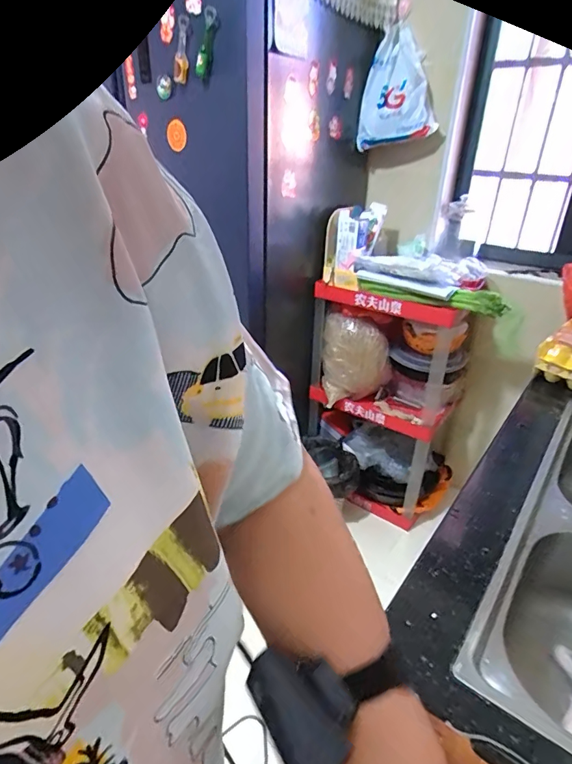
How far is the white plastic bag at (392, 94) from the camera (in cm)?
148.5
